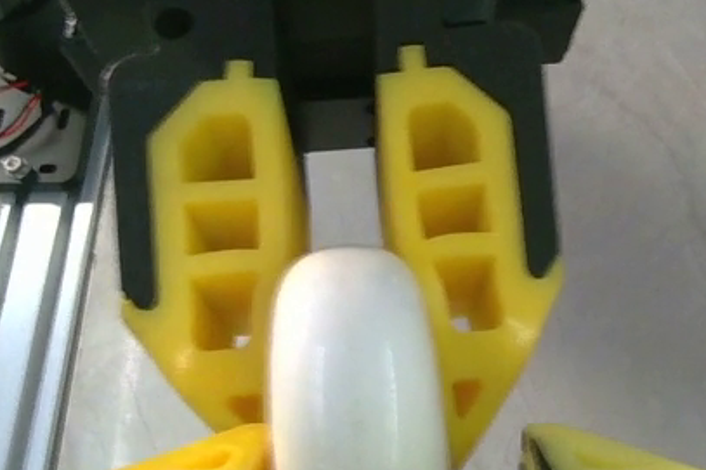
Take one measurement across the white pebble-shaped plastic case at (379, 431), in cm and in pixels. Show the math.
Real size: about 2.0 cm
Edge pixels: (273, 440), (444, 426)
Size in pixels = sqrt((444 - 273)^2 + (440 - 426)^2) = 172 px
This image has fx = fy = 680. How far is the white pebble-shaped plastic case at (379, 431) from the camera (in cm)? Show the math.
Distance = focal length * real size / size in pixels = 680 * 2.0 / 172 = 7.9 cm
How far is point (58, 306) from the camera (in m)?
0.37
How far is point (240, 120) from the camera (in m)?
0.10
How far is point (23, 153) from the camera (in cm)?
40.2
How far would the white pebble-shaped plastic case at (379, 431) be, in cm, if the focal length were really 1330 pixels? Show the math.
Distance = focal length * real size / size in pixels = 1330 * 2.0 / 172 = 15.5 cm
